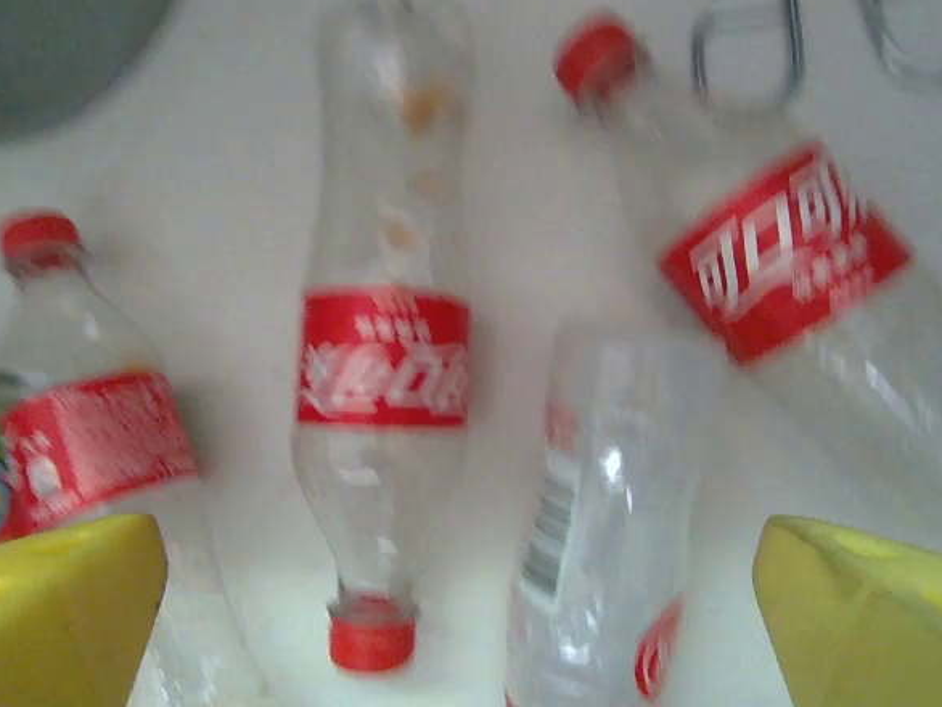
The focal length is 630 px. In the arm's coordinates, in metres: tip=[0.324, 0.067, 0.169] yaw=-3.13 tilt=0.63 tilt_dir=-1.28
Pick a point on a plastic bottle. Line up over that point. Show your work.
Plastic bottle: pixel (820, 304)
Going straight down, the gripper lands at: (537, 460)
Gap right in the picture ~ 0.085 m
Gap up in the picture ~ 0.049 m
Picture right, in the arm's axes = (cos(yaw), sin(yaw)) = (cos(-3.13), sin(-3.13)) = (-1.000, -0.012)
Picture up, in the arm's axes = (-sin(yaw), cos(yaw)) = (0.012, -1.000)
Move = gap right * picture right + gap up * picture up = 0.085 * (-1.000, -0.012) + 0.049 * (0.012, -1.000) = (-0.084, -0.050) m
Goal = tip + move = (0.324, 0.067) + (-0.084, -0.050) = (0.240, 0.017) m
Length of the move = sqrt((-0.084)**2 + (-0.050)**2) = 0.098 m
Lined up already (within 0.02 m)? 0.098 >= 0.02, so no
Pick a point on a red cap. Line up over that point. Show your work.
Red cap: pixel (600, 55)
Going straight down, the gripper lands at: (537, 460)
Gap right in the picture ~ 0.027 m
Gap up in the picture ~ 0.140 m
Picture right, in the arm's axes = (cos(yaw), sin(yaw)) = (cos(-3.13), sin(-3.13)) = (-1.000, -0.012)
Picture up, in the arm's axes = (-sin(yaw), cos(yaw)) = (0.012, -1.000)
Move = gap right * picture right + gap up * picture up = 0.027 * (-1.000, -0.012) + 0.140 * (0.012, -1.000) = (-0.025, -0.140) m
Goal = tip + move = (0.324, 0.067) + (-0.025, -0.140) = (0.299, -0.073) m
Length of the move = sqrt((-0.025)**2 + (-0.140)**2) = 0.142 m
Lined up already (within 0.02 m)? 0.142 >= 0.02, so no
